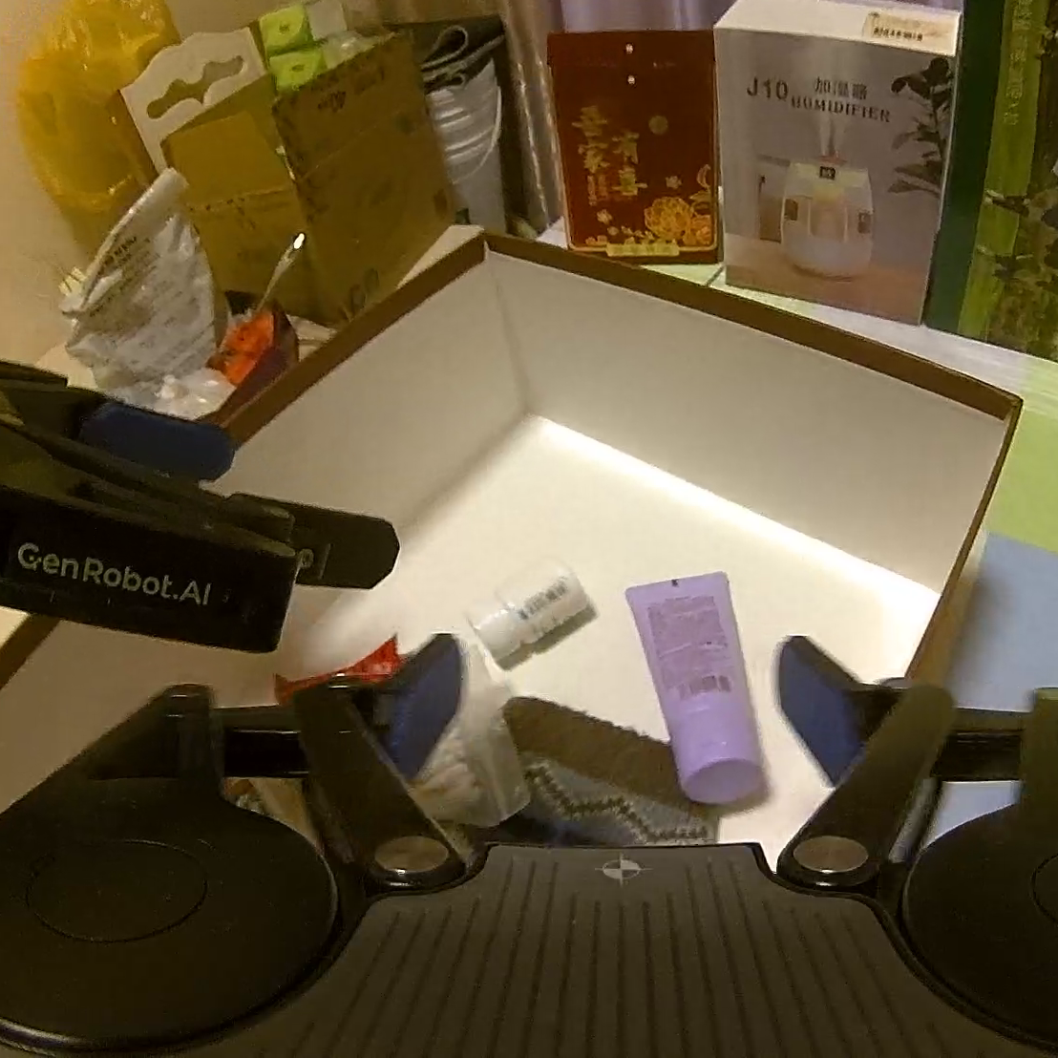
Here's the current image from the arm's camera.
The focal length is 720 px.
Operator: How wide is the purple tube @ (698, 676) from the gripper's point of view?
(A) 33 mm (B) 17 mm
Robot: A
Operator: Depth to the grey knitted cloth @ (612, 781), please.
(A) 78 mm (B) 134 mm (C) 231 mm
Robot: C
